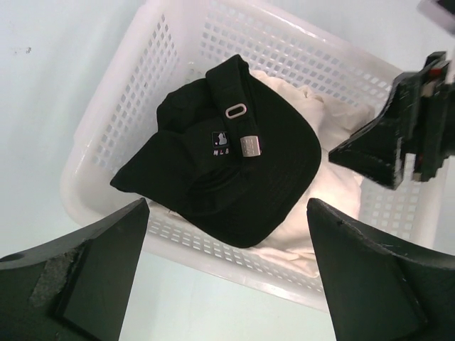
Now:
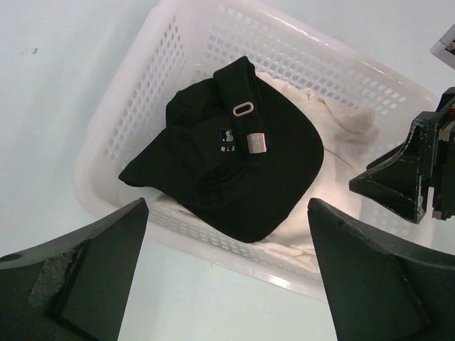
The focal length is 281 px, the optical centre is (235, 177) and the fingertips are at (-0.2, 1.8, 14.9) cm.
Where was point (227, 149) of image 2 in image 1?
[220, 152]
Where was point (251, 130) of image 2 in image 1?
[244, 133]
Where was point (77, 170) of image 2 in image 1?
[64, 180]
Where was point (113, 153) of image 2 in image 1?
[102, 159]
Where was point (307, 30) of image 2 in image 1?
[303, 25]
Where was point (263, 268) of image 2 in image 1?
[256, 276]
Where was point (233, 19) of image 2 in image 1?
[226, 15]
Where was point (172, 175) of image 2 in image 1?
[163, 182]
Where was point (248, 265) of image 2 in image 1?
[241, 273]
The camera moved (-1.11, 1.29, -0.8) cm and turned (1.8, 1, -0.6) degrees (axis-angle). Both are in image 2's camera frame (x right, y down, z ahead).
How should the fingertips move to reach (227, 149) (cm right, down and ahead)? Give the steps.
Match in image 1: (220, 152)
Lens distortion: small
Without the rotation = (220, 152) rotated by (-1.8, -1, 0.6) degrees = (215, 161)
Parallax in x = 215 - 227 = -12 px
Pixels from centre = 215 - 235 = -20 px
Depth = (focal length · move right - pixels from centre · move ahead) / parallax = (281 · (-1.11) - (-20) · (-0.8)) / (-12) = (-311.91 - 16) / (-12) = -327.91 / (-12) = 27.3 cm
Right of the camera = (x - centre x) · depth / focal length = (227 - 235) · 27.3 / 281 = -0.8 cm
Down from the camera = (y - centre y) · depth / focal length = (149 - 177) · 27.3 / 281 = -2.7 cm
Offset = (right, down, depth) - fingertips = (-0.8, -2.7, 27.3) - (-0.2, 1.8, 14.9) = (-0.6, -4.5, 12.4) cm
Would closing now pinch that exact spot? no
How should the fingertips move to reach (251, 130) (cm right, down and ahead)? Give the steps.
Match in image 1: (244, 133)
Lens distortion: small, but the point shifts too little to triangulate reliably
Depth by eye ≈ 28.1 cm
Right of the camera = (x - centre x) · depth / focal length = (251 - 235) · 28.1 / 281 = 1.6 cm
Down from the camera = (y - centre y) · depth / focal length = (130 - 177) · 28.1 / 281 = -4.7 cm
Offset = (right, down, depth) - fingertips = (1.6, -4.7, 28.1) - (-0.2, 1.8, 14.9) = (1.8, -6.5, 13.2) cm
Would closing now pinch that exact spot? no
